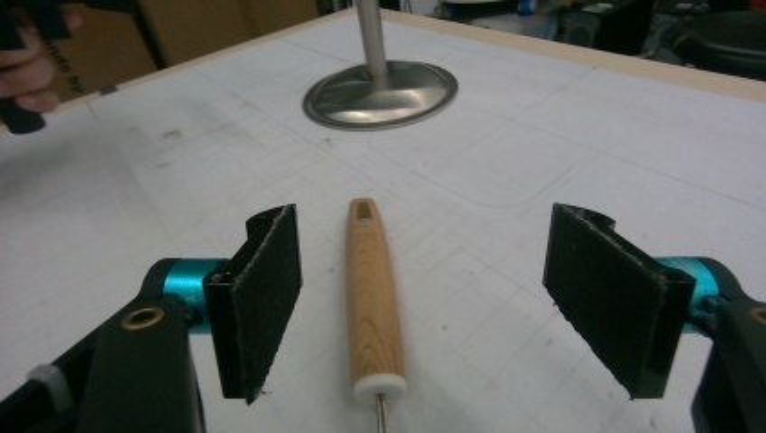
Input: In this image, is the handle at <376, 350> narrower than 3.6 cm? Answer yes or no.
Output: Yes
